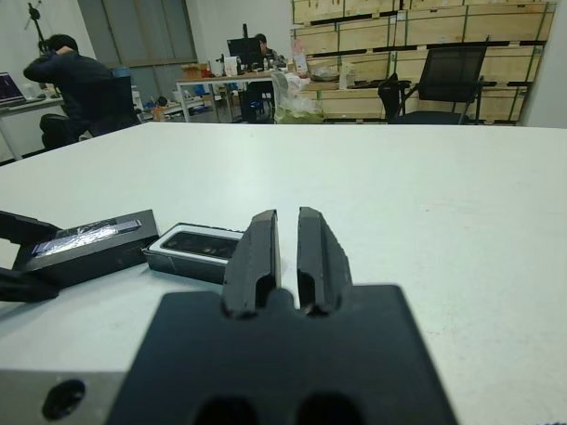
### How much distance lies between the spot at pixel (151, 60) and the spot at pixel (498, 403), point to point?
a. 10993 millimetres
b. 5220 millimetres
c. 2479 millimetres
b.

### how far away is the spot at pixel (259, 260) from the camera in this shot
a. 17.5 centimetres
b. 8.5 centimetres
b.

